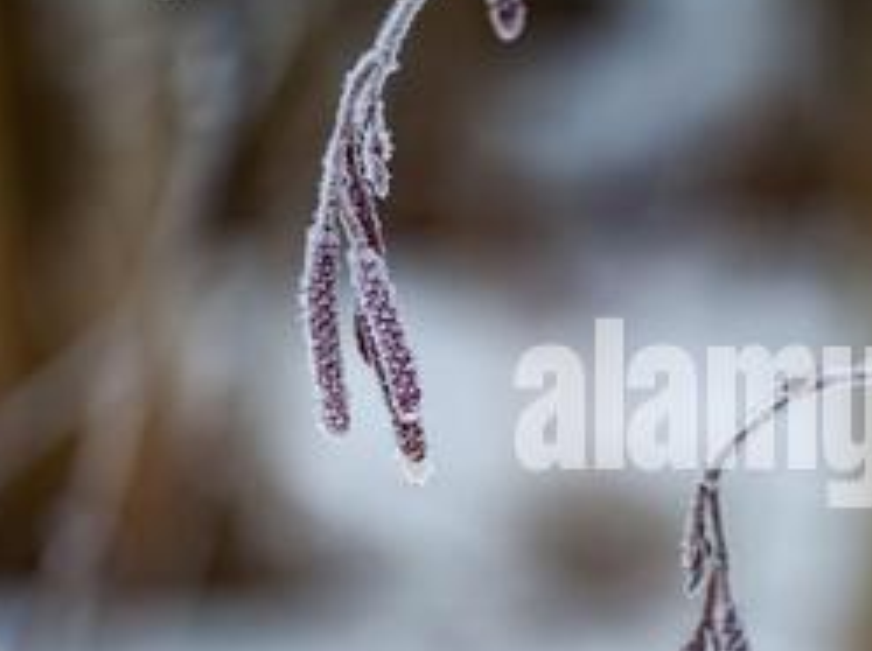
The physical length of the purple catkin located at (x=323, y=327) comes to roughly 31 millimeters.
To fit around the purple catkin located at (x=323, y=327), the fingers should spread 5 millimeters.
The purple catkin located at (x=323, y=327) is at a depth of 467 millimeters.
